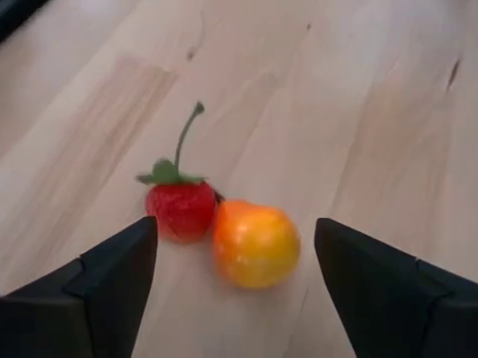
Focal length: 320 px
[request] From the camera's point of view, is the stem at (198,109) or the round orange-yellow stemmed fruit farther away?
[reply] stem
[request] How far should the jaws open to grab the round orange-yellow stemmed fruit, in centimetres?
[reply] 3.1
